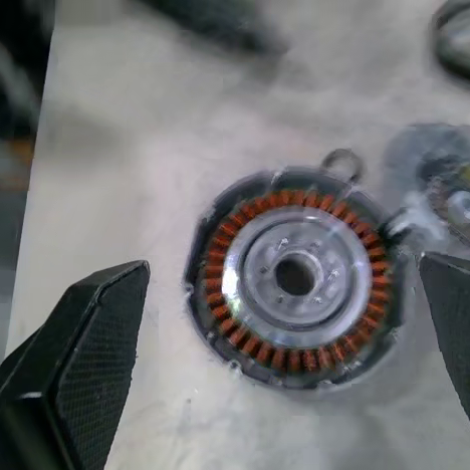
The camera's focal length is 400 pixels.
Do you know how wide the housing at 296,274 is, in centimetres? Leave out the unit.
9.2
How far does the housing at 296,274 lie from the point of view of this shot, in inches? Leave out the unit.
6.8
